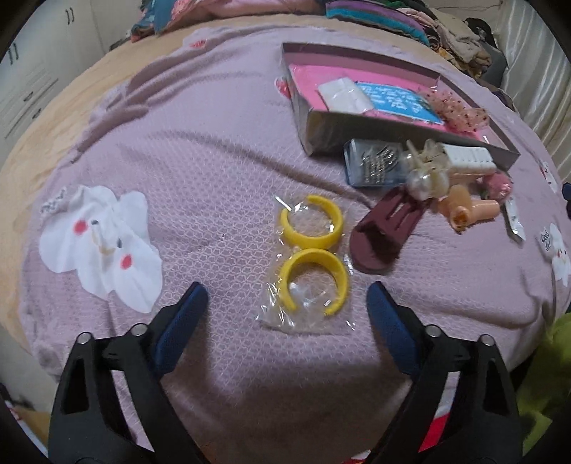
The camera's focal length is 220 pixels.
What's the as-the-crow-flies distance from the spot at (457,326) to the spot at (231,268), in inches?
The distance is about 5.8 inches.

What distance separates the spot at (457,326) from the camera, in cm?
I'd estimate 9.9 centimetres.

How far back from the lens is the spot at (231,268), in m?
The spot at (231,268) sits about 0.118 metres away.

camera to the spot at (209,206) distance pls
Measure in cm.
Around 13.4 centimetres.

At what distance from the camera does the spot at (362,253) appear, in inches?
It's 4.6 inches away.

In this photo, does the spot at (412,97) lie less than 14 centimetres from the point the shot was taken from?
Nope.

